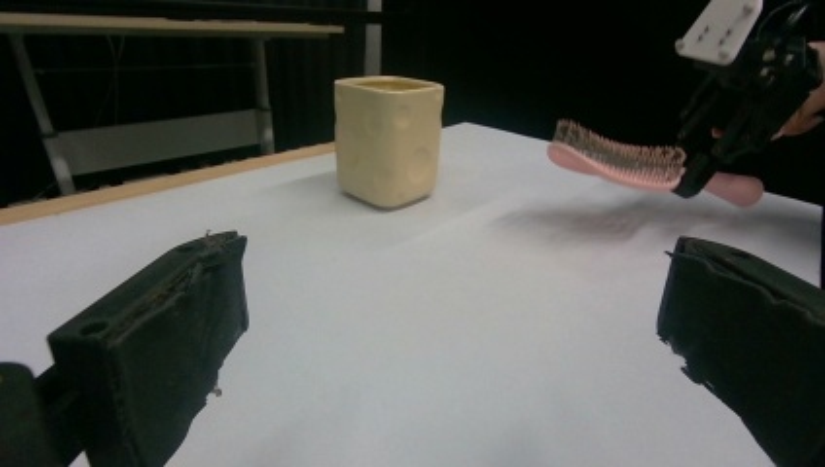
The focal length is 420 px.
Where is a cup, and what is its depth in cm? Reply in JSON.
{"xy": [388, 106], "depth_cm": 35.2}
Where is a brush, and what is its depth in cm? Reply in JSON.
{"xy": [645, 168], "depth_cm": 35.3}
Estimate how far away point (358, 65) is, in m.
2.505
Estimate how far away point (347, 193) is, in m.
0.435
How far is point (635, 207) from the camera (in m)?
0.448
